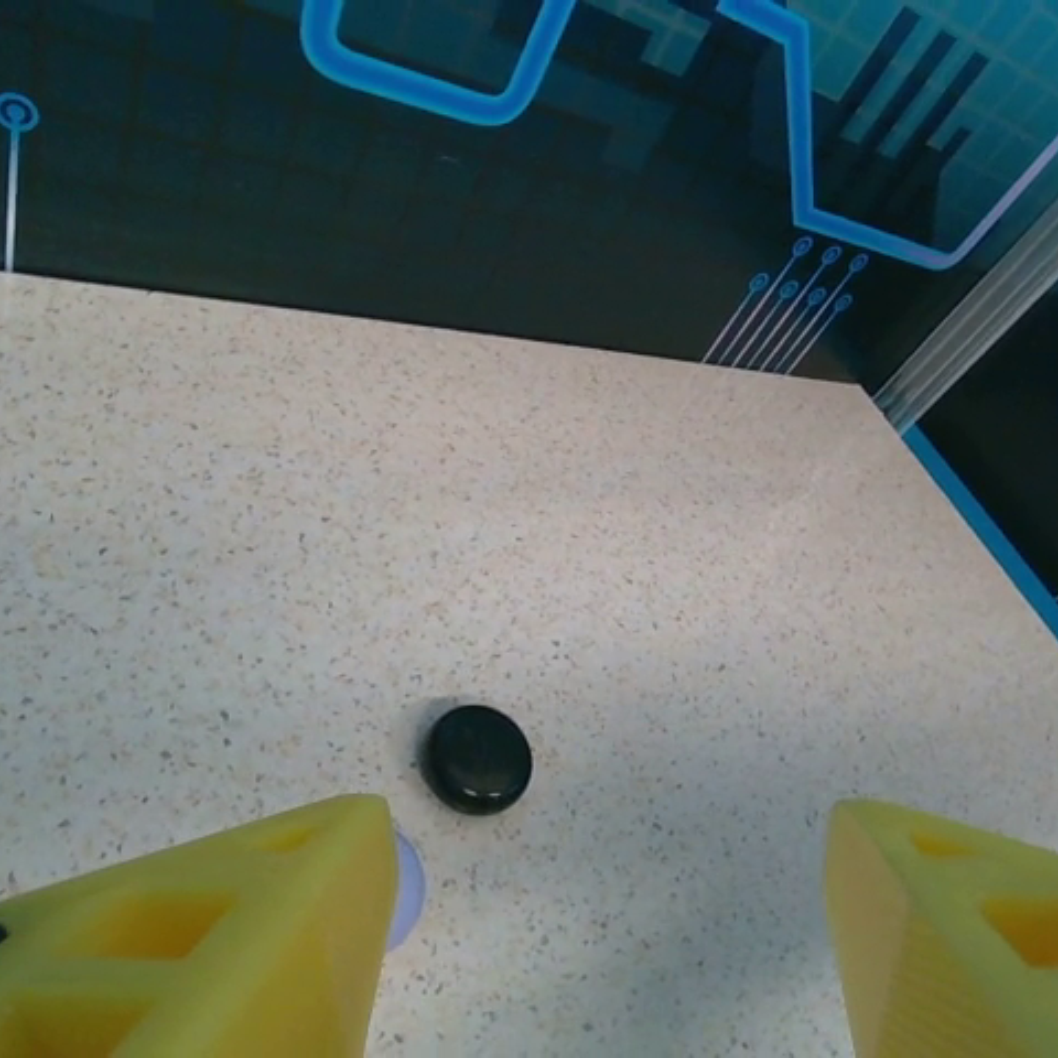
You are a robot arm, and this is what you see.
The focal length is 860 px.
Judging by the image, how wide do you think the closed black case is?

0.048 m.

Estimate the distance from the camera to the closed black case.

0.365 m.

